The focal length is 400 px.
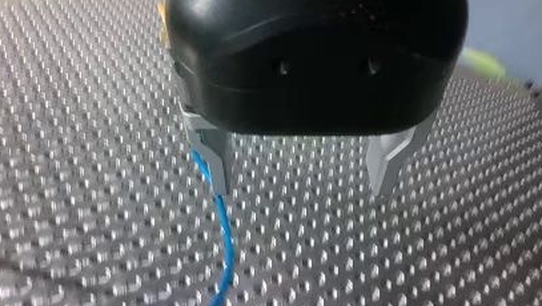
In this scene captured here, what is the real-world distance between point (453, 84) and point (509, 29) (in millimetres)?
208

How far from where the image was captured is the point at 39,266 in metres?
0.254

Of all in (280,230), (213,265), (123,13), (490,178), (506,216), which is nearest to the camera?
(213,265)

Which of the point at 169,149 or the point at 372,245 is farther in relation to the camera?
the point at 169,149

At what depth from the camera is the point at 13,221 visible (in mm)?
276

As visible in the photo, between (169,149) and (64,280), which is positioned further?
(169,149)

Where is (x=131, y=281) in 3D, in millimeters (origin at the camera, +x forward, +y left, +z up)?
(260, 90, -83)

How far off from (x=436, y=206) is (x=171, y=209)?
0.241 metres

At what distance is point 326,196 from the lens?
0.358m

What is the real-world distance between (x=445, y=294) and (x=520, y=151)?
0.278 meters

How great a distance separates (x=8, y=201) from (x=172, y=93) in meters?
0.192

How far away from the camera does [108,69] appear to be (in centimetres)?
44.1

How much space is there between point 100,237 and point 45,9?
0.375m

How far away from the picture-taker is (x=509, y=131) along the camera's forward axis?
20.70 inches

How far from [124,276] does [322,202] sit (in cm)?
17.1

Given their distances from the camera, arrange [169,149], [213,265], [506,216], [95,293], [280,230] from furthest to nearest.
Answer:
1. [506,216]
2. [169,149]
3. [280,230]
4. [213,265]
5. [95,293]

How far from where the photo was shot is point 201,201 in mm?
324

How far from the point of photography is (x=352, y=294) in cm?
28.6

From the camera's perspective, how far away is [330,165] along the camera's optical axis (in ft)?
1.289

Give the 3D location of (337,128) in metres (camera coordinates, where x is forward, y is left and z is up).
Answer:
(0.093, -0.015, 0.006)

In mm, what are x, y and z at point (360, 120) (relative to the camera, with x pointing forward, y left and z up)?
(91, -20, 7)

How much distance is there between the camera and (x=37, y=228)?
0.276 m

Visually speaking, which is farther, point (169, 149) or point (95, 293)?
point (169, 149)
